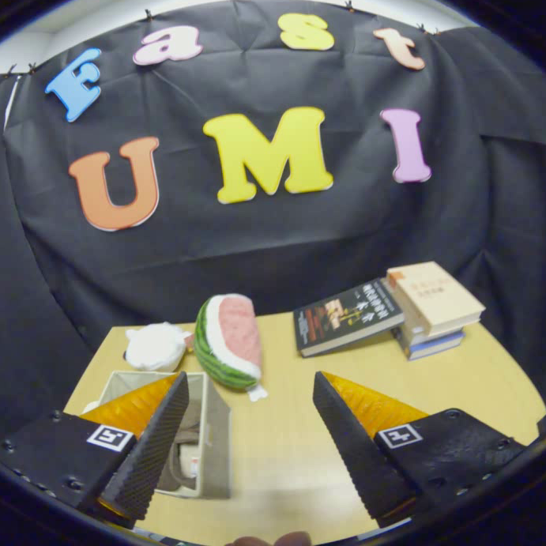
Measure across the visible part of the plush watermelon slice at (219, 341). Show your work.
Actual size ≈ 14.2 cm
Endpoints: (194, 341), (259, 341)
Apparent size = 259 - 194 = 65 px
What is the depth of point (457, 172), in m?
0.70
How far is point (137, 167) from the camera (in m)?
0.67
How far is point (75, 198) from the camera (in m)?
0.68
